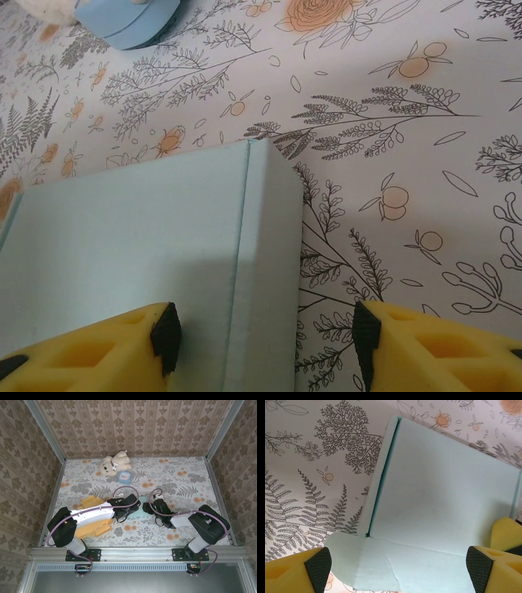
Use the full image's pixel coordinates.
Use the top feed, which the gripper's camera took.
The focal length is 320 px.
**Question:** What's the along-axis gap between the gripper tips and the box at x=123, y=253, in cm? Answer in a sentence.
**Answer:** In the gripper's forward direction, the gap from the tips to the box at x=123, y=253 measures 2.7 centimeters.

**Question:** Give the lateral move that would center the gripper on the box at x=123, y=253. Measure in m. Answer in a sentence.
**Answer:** The sideways correction needed to align the end effector with the box at x=123, y=253 is 0.052 meters left.

